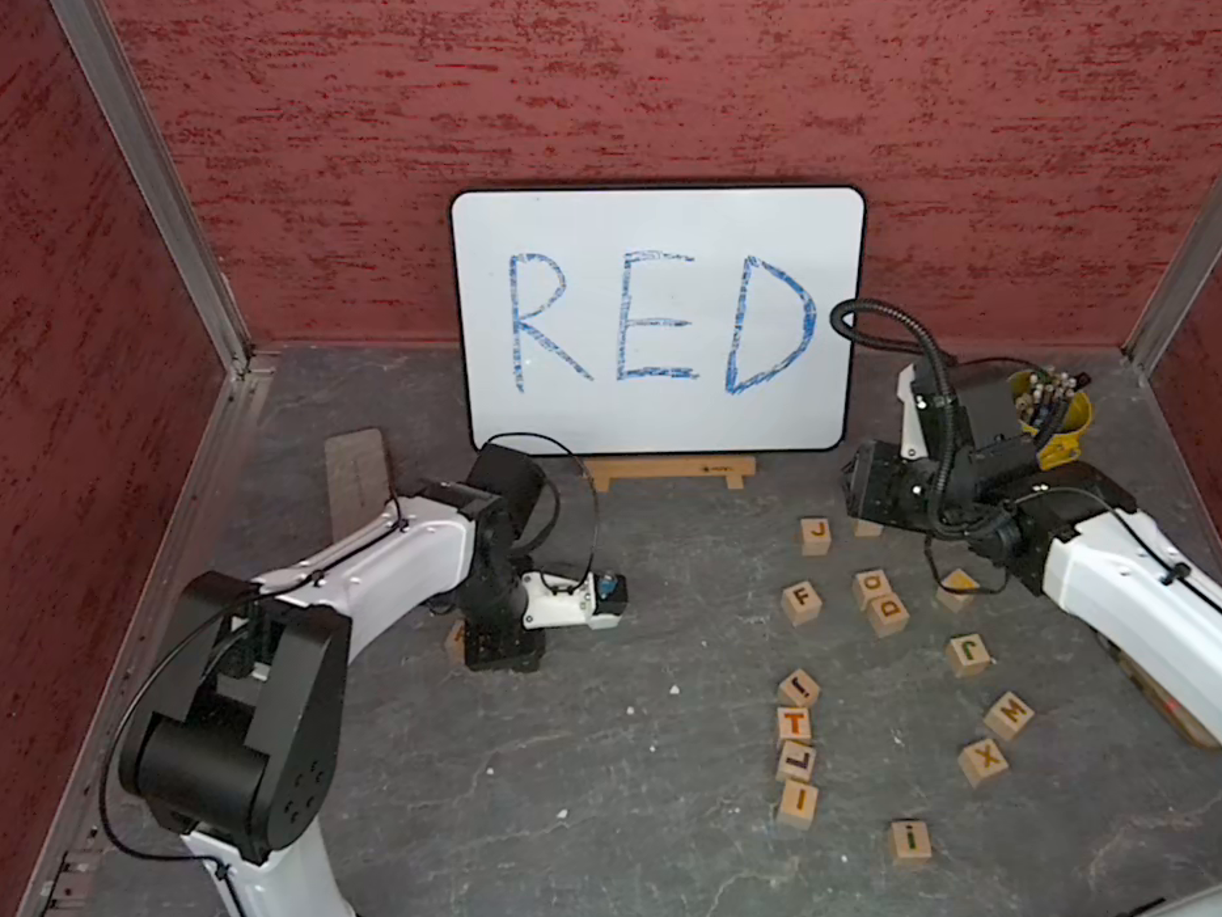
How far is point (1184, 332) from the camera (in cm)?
120.2
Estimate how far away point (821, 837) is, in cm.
85.2
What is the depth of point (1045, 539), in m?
0.574
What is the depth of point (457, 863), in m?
0.834
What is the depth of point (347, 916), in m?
0.661
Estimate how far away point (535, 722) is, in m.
0.918
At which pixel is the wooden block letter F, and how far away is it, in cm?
(803, 604), 96.7 cm
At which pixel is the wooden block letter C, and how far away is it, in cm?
(967, 655), 93.2 cm
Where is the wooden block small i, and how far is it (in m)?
(910, 840), 0.823 m
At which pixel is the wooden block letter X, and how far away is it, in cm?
(979, 763), 86.7 cm
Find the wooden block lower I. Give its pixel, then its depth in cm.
(800, 798), 84.3 cm
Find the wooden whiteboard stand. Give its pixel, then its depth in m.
(604, 470), 1.046 m
